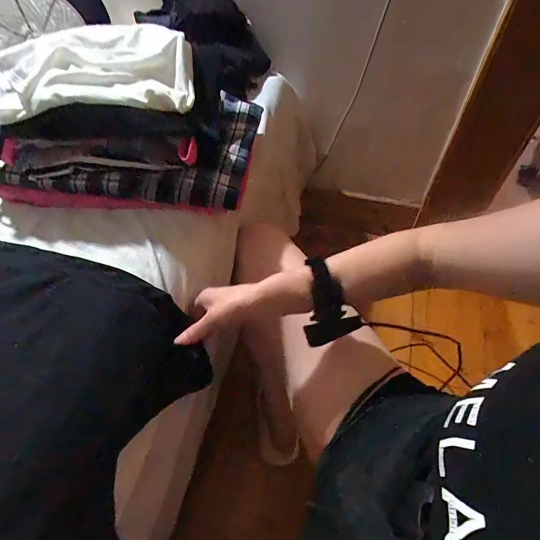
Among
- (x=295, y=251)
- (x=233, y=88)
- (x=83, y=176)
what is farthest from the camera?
(x=233, y=88)

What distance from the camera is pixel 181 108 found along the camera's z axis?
0.440m

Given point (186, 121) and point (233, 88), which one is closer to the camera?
point (186, 121)

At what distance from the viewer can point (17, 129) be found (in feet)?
1.418

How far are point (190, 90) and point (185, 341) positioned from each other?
1.103ft

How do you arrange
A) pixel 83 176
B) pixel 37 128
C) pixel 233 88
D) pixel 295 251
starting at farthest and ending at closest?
1. pixel 233 88
2. pixel 295 251
3. pixel 83 176
4. pixel 37 128

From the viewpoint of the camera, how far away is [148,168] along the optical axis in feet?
1.587

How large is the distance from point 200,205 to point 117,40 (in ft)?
0.815

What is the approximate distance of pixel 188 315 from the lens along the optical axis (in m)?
0.466

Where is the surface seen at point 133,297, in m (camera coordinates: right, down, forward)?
(-0.175, 0.035, 0.443)

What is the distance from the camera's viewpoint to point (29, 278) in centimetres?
42.4

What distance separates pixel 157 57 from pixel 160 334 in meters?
0.362

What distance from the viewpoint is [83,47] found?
1.460 ft

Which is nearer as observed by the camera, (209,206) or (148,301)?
(148,301)

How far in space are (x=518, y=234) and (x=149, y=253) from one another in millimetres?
415

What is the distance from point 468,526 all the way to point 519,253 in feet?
0.826

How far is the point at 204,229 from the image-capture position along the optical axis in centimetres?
52.3

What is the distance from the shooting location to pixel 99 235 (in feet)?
1.554

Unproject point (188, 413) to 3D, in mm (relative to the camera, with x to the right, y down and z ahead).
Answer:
(-115, 202, 490)

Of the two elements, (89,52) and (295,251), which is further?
(295,251)

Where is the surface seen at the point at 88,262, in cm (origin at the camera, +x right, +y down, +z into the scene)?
(-23.1, -0.9, 44.0)

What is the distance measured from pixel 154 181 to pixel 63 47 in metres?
0.192

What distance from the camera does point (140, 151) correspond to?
0.469 meters
